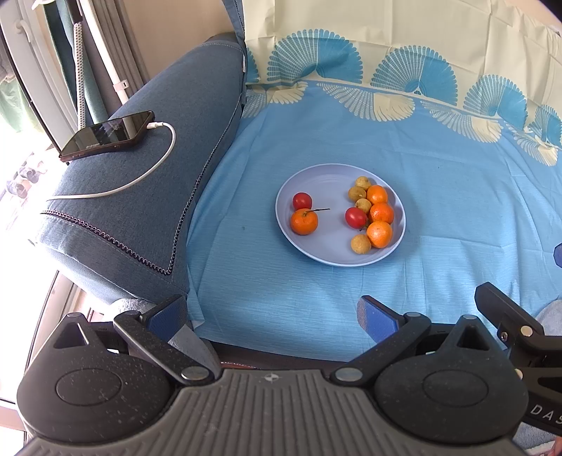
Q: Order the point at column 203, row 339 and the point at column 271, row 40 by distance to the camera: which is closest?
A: the point at column 203, row 339
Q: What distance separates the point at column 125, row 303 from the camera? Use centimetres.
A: 26.8 cm
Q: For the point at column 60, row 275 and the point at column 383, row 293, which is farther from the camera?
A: the point at column 60, row 275
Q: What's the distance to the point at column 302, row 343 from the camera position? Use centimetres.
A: 29.2 cm
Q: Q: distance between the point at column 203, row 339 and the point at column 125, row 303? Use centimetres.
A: 10.7 cm
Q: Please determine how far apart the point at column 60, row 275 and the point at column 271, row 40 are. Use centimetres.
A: 109.0 cm
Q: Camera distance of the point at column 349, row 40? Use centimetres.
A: 50.7 cm
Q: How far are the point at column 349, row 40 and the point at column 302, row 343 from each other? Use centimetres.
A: 67.6 cm
